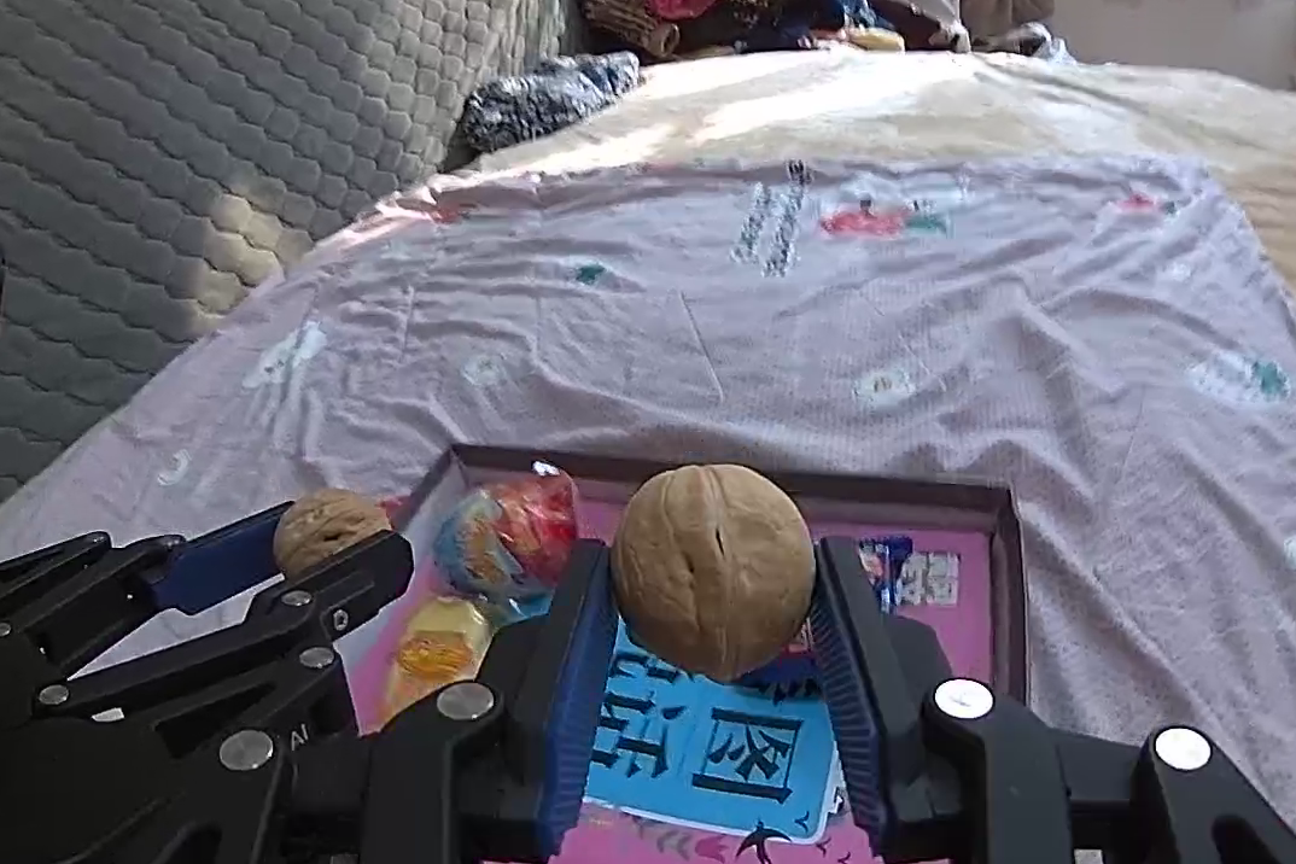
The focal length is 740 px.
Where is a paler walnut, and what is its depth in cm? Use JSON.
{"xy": [713, 570], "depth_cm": 10.6}
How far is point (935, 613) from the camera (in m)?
0.30
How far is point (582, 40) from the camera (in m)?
1.56
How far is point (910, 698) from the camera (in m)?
0.08
